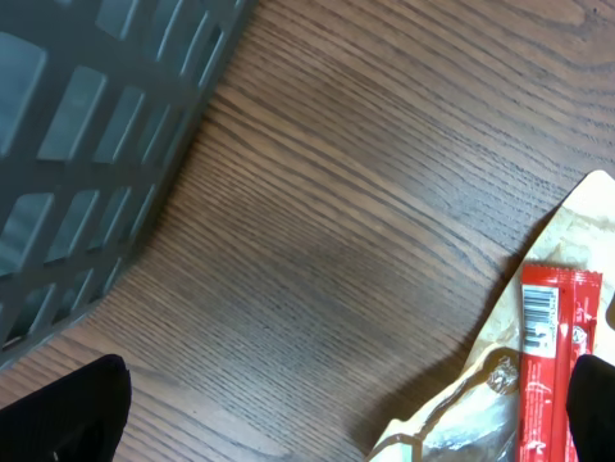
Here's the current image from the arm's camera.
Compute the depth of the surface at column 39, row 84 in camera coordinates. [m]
The surface at column 39, row 84 sits about 0.101 m away.

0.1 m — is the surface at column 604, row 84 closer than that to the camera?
no

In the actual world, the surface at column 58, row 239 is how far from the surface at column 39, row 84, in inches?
Roughly 2.4 in.

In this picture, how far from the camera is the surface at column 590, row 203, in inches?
Somewhere near 7.9 in.

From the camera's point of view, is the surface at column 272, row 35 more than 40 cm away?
no

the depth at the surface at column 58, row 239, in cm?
Estimated at 14.4 cm.

